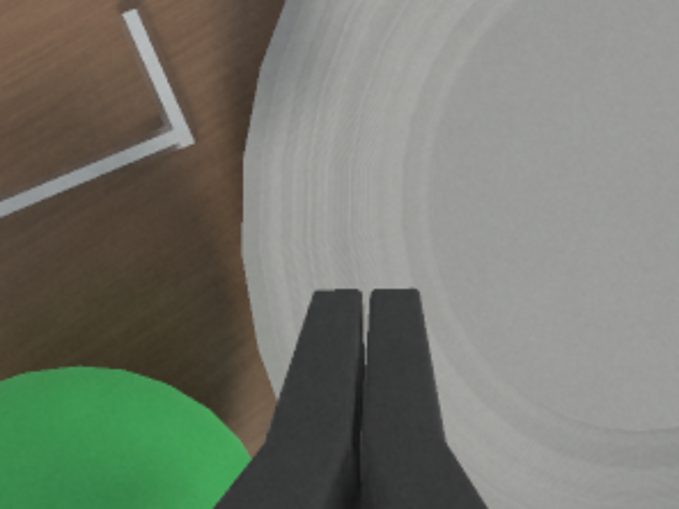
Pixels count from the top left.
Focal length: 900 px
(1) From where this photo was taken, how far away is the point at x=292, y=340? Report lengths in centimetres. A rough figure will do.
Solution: 16
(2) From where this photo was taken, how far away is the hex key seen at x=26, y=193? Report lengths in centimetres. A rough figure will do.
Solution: 17
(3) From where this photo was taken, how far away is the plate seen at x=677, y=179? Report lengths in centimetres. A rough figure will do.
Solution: 19
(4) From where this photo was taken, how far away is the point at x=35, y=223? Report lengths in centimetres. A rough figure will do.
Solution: 17
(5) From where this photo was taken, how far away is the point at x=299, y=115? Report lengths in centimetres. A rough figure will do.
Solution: 16
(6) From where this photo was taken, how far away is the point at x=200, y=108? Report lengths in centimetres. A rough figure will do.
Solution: 18
